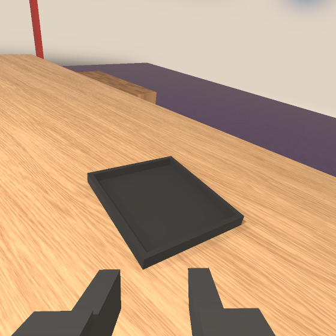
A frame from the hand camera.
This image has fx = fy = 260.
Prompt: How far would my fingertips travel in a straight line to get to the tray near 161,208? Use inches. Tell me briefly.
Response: The straight-line distance between the gripper tips and the tray near 161,208 is 11 in.

